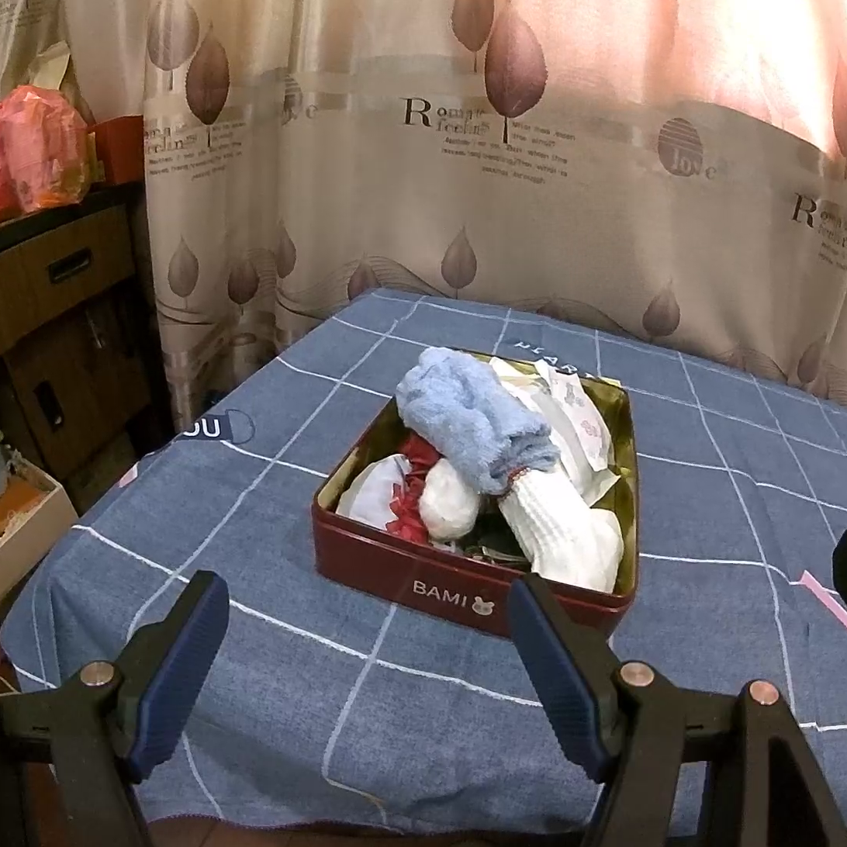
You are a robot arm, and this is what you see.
<question>To keep the part of the red bag located at (22, 148) in the shot while discarding one half, left or right, which half goes?
A) left
B) right</question>
<answer>B</answer>
<question>The red bag located at (22, 148) gets reached by a sideways scan starting at the image centre if the scan goes which way, left or right?
A) left
B) right</question>
<answer>A</answer>
<question>In a per-half count of items, which half's total, left or right, does the white sock located at (561, 532) not add to?
A) left
B) right</question>
<answer>A</answer>
